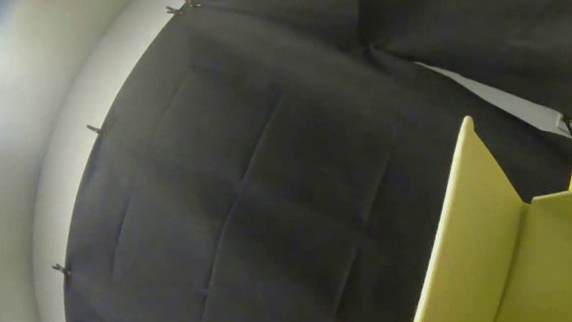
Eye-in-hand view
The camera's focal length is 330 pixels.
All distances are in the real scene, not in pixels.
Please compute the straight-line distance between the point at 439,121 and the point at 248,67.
approximately 640 mm
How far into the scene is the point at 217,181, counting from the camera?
approximately 981 mm
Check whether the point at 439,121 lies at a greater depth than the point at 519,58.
yes
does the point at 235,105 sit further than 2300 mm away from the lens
no
